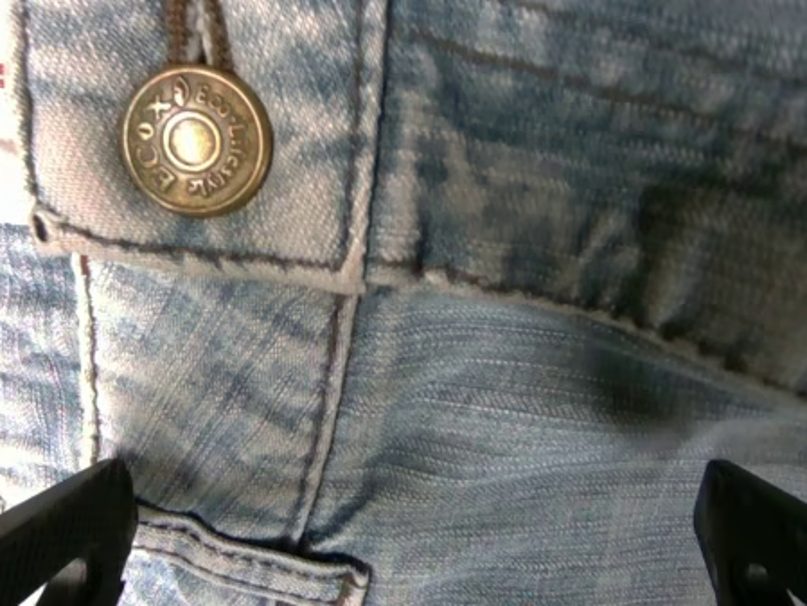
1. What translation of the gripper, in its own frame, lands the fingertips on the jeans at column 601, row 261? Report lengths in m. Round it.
Right by 0.03 meters, up by 0.04 meters and forward by 0.01 meters.
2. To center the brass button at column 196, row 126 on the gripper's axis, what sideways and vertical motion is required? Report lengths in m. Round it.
Left by 0.03 meters and up by 0.06 meters.
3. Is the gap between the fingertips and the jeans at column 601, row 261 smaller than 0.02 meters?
No.
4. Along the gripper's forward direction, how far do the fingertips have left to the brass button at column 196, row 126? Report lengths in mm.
12 millimeters.
